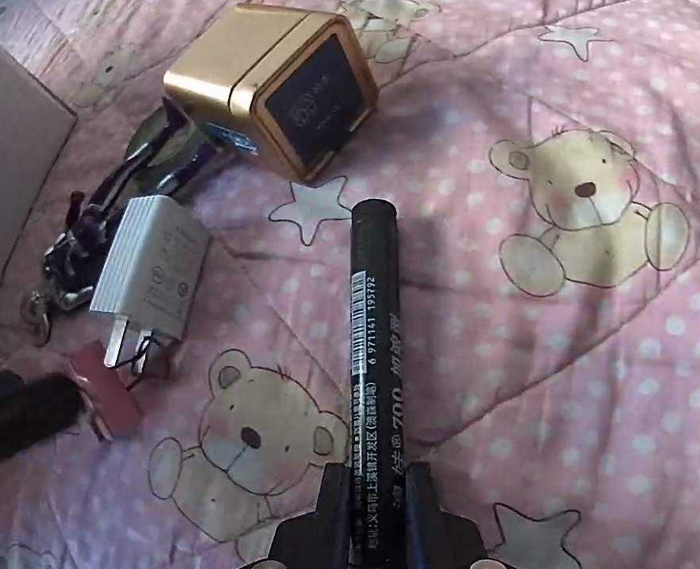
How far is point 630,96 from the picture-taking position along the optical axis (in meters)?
0.143

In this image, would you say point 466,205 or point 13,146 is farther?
point 13,146

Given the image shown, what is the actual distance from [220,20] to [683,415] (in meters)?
0.194

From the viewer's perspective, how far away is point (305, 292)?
5.91 inches

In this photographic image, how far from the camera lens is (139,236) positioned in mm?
146

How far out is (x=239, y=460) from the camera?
135 mm

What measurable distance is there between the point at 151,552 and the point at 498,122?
0.182 metres

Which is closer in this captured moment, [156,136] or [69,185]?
[156,136]

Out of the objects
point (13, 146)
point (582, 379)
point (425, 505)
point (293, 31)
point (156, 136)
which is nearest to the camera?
point (425, 505)

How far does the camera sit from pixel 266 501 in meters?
0.127

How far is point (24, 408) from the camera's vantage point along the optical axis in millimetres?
114

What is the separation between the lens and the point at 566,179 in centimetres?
13.7

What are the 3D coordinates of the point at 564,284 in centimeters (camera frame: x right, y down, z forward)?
(5.9, -0.1, 12.6)

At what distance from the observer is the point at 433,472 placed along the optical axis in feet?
0.386

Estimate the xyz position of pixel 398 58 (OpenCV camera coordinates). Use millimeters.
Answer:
(18, -92, 180)

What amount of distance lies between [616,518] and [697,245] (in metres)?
0.080

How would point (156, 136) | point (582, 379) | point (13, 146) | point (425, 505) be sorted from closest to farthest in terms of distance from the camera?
1. point (425, 505)
2. point (582, 379)
3. point (156, 136)
4. point (13, 146)

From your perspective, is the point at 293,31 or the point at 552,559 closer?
the point at 552,559

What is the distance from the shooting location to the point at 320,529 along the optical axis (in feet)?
0.287

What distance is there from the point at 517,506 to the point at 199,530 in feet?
0.308

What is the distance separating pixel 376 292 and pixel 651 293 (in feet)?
0.252

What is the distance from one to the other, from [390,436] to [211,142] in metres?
0.132

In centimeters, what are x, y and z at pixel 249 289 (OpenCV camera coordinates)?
(-3.3, 0.1, 15.7)
